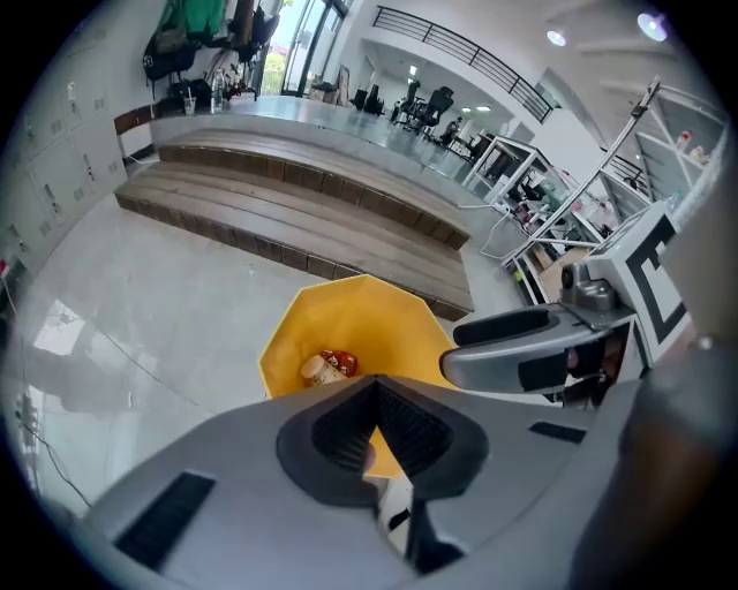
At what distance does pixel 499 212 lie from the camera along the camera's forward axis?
91.7cm

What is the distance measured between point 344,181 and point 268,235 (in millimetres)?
373

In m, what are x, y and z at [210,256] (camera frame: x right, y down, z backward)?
(-0.541, -0.120, -0.457)

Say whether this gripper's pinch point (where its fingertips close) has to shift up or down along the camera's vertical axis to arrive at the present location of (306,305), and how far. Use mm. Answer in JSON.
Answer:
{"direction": "up", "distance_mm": 35}

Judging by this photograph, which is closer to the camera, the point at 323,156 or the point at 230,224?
the point at 230,224

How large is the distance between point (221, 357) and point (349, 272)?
0.425 metres

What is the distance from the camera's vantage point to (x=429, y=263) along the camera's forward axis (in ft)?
2.114

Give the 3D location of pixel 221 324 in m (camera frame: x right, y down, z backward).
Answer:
(-0.405, 0.089, -0.384)

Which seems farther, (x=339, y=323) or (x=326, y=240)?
(x=326, y=240)

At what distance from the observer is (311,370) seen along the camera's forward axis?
31.5cm

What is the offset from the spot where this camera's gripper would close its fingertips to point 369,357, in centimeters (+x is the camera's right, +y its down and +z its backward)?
(-1.2, 10.4, -28.9)

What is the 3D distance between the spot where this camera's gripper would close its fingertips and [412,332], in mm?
183

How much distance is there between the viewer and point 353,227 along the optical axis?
0.603 m

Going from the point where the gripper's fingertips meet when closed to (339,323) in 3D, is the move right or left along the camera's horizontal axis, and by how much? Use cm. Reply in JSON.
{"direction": "left", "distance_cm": 6.9}

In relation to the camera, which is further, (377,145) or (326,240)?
(377,145)

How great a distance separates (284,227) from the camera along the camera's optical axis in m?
0.496

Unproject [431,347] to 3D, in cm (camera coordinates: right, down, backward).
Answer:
(9.2, 8.5, -25.0)

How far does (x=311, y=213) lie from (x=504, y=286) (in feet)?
4.007

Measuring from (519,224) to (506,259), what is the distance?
293mm

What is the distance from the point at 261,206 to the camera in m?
0.511

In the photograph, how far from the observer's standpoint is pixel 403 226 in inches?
28.52

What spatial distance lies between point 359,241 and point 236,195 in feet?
1.642

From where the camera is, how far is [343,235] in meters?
0.561

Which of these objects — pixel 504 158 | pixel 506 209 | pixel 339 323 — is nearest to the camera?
pixel 339 323

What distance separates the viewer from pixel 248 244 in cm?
48.8

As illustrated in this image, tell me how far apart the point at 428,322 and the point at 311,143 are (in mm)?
1072

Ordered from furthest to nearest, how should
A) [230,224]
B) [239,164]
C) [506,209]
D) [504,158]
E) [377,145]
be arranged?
[504,158], [506,209], [377,145], [239,164], [230,224]
